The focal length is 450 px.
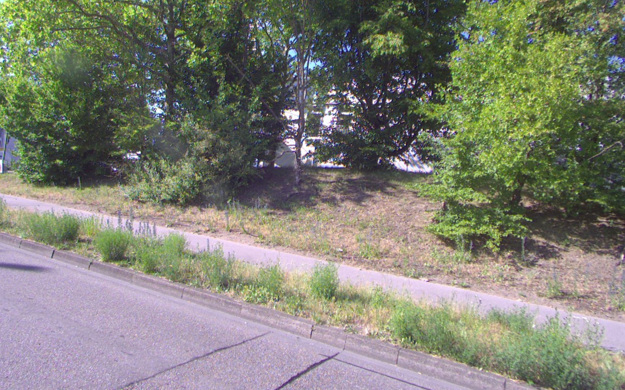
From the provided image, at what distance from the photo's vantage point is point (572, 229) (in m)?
10.8

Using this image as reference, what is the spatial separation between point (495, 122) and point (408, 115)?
212 inches

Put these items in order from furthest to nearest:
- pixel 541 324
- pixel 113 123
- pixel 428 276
pixel 113 123 → pixel 428 276 → pixel 541 324

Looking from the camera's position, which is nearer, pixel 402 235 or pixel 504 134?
pixel 504 134

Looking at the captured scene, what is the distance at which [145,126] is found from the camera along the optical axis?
14745 millimetres

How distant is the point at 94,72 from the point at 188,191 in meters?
8.30

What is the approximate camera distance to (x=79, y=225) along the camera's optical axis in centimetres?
818

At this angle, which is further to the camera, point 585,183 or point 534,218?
point 534,218

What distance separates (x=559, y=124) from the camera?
9.41 m

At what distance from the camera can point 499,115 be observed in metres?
9.37

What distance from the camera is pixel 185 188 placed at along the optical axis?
13673 millimetres

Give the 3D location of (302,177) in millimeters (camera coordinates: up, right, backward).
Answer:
(555, -350, -14679)

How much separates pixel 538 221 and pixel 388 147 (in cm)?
632

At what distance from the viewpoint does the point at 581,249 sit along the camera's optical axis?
32.7 feet

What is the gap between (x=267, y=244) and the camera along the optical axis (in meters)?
10.6

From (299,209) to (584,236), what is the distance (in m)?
6.71

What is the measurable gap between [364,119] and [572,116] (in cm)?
743

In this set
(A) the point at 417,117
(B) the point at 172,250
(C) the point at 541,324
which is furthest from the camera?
(A) the point at 417,117

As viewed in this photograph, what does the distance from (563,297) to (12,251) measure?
9743 millimetres

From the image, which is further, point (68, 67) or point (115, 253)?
point (68, 67)

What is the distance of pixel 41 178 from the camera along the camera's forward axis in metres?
16.3

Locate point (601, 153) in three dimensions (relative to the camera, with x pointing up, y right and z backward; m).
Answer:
(0.81, 5.78, -9.70)

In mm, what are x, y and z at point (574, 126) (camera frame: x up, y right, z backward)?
(1250, 4934, -9092)
